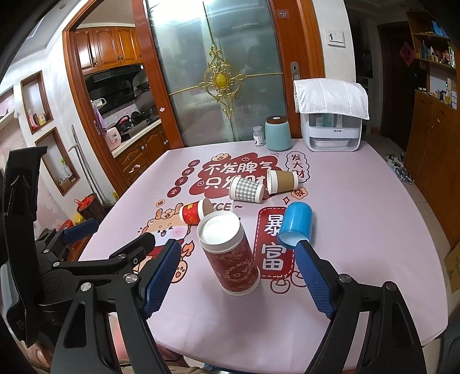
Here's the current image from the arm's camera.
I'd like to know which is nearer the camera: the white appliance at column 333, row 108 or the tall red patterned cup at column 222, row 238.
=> The tall red patterned cup.
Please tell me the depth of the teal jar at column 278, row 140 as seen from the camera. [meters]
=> 0.697 metres.
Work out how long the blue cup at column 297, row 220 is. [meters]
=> 0.110 metres.
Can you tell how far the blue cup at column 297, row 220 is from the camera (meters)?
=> 0.361 metres.
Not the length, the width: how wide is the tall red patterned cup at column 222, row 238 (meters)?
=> 0.065 metres.
